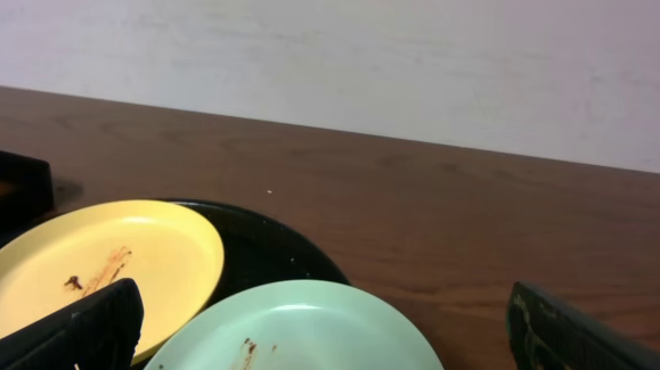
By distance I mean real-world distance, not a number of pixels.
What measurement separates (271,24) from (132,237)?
1.204 feet

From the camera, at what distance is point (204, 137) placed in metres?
0.595

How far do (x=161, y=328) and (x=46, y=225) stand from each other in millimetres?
159

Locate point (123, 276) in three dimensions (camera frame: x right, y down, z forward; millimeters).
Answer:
(-179, 79, 315)

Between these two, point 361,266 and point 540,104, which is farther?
point 540,104

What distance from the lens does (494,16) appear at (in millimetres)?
494

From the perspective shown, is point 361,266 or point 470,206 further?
point 470,206

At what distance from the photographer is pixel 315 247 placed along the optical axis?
0.355 meters

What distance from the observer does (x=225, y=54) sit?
58.4 centimetres

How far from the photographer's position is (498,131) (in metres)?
0.564

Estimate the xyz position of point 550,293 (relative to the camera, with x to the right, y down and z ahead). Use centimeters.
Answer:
(20.3, 10.0, 34.7)

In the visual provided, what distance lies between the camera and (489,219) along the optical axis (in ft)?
1.452

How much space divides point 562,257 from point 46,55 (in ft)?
2.851

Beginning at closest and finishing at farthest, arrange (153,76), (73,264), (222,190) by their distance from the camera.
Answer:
1. (73,264)
2. (222,190)
3. (153,76)

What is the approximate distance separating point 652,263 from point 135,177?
0.603m

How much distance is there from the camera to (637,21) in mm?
473

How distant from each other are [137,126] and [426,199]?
0.481 m

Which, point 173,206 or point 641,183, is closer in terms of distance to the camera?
point 173,206

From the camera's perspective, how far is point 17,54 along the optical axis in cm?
66.9

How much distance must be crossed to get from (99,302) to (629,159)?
0.686 metres

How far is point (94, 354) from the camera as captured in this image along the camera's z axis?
78 millimetres

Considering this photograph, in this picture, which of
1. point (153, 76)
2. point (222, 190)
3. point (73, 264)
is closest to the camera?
point (73, 264)

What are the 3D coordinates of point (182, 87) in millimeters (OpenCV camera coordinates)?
(-254, -169, 627)
